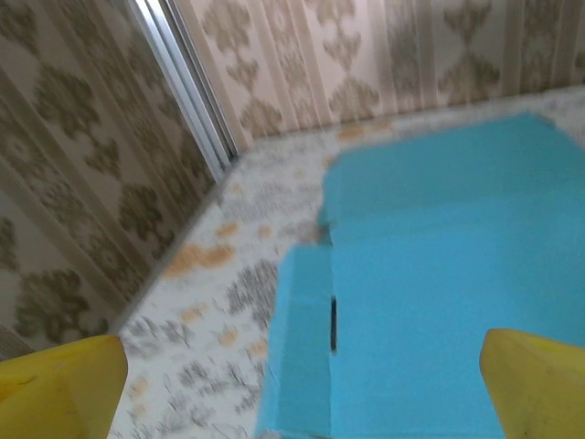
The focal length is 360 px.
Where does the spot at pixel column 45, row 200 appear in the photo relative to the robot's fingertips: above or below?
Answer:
above
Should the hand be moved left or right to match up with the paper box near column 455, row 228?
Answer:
right
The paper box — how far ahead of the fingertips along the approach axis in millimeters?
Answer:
about 146 mm
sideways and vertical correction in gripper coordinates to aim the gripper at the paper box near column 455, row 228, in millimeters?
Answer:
107 mm right / 39 mm down
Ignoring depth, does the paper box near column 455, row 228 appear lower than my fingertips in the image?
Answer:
no
